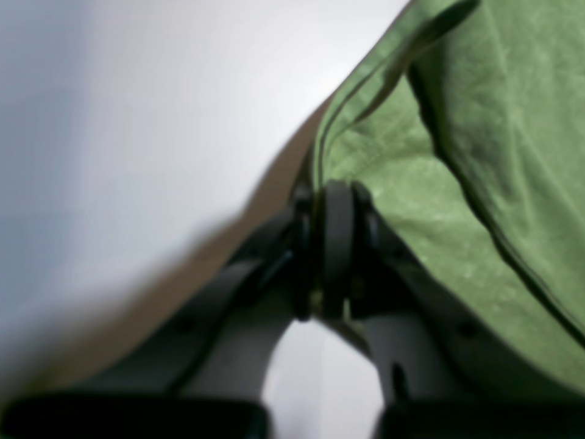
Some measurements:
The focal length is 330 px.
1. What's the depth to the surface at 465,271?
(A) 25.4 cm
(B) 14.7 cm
(B) 14.7 cm
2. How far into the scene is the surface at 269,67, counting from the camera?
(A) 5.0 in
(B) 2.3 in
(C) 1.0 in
(A) 5.0 in
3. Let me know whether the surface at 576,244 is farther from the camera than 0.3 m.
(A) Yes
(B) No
(B) No
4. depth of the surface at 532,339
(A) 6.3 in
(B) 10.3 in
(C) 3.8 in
(A) 6.3 in
